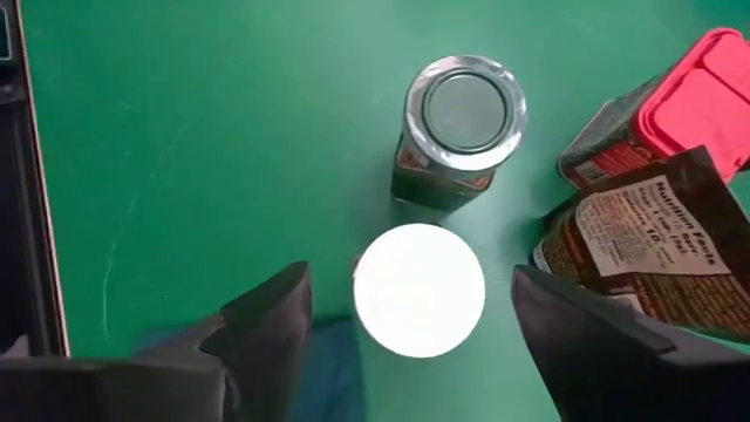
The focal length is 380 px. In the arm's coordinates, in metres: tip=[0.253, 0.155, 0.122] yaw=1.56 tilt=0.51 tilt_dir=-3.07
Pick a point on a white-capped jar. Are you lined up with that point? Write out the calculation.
White-capped jar: pixel (418, 291)
Going straight down, the gripper lands at: (414, 275)
Gap right in the image ~ 0.002 m
Gap up in the image ~ -0.005 m
Image right, in the arm's axes = (cos(yaw), sin(yaw)) = (cos(1.56), sin(1.56)) = (0.011, 1.000)
Image up, in the arm's axes = (-sin(yaw), cos(yaw)) = (-1.000, 0.011)
Move = gap right * image right + gap up * image up = 0.002 * (0.011, 1.000) + (-0.005) * (-1.000, 0.011) = (0.005, 0.002) m
New position = tip + move = (0.253, 0.155) + (0.005, 0.002) = (0.258, 0.157) m
Length of the move = sqrt(0.005**2 + 0.002**2) = 0.005 m
Lined up (within 0.02 m)? 0.005 < 0.02, so yes
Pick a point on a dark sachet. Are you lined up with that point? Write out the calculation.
Dark sachet: pixel (634, 235)
Going straight down, the gripper lands at: (414, 275)
Gap right in the image ~ 0.091 m
Gap up in the image ~ 0.017 m
Image right, in the arm's axes = (cos(yaw), sin(yaw)) = (cos(1.56), sin(1.56)) = (0.011, 1.000)
Image up, in the arm's axes = (-sin(yaw), cos(yaw)) = (-1.000, 0.011)
Move = gap right * image right + gap up * image up = 0.091 * (0.011, 1.000) + 0.017 * (-1.000, 0.011) = (-0.016, 0.091) m
New position = tip + move = (0.253, 0.155) + (-0.016, 0.091) = (0.237, 0.246) m
Length of the move = sqrt((-0.016)**2 + 0.091**2) = 0.092 m
Lined up (within 0.02 m)? 0.092 >= 0.02, so no
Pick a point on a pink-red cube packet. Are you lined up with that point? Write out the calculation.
Pink-red cube packet: pixel (673, 100)
Going straight down, the gripper lands at: (414, 275)
Gap right in the image ~ 0.113 m
Gap up in the image ~ 0.075 m
Image right, in the arm's axes = (cos(yaw), sin(yaw)) = (cos(1.56), sin(1.56)) = (0.011, 1.000)
Image up, in the arm's axes = (-sin(yaw), cos(yaw)) = (-1.000, 0.011)
Move = gap right * image right + gap up * image up = 0.113 * (0.011, 1.000) + 0.075 * (-1.000, 0.011) = (-0.074, 0.114) m
New position = tip + move = (0.253, 0.155) + (-0.074, 0.114) = (0.179, 0.269) m
Length of the move = sqrt((-0.074)**2 + 0.114**2) = 0.136 m
Lined up (within 0.02 m)? 0.136 >= 0.02, so no
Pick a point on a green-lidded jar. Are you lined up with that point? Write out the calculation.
Green-lidded jar: pixel (464, 111)
Going straight down, the gripper lands at: (414, 275)
Gap right in the image ~ 0.017 m
Gap up in the image ~ 0.057 m
Image right, in the arm's axes = (cos(yaw), sin(yaw)) = (cos(1.56), sin(1.56)) = (0.011, 1.000)
Image up, in the arm's axes = (-sin(yaw), cos(yaw)) = (-1.000, 0.011)
Move = gap right * image right + gap up * image up = 0.017 * (0.011, 1.000) + 0.057 * (-1.000, 0.011) = (-0.057, 0.018) m
New position = tip + move = (0.253, 0.155) + (-0.057, 0.018) = (0.196, 0.173) m
Length of the move = sqrt((-0.057)**2 + 0.018**2) = 0.060 m
Lined up (within 0.02 m)? 0.060 >= 0.02, so no
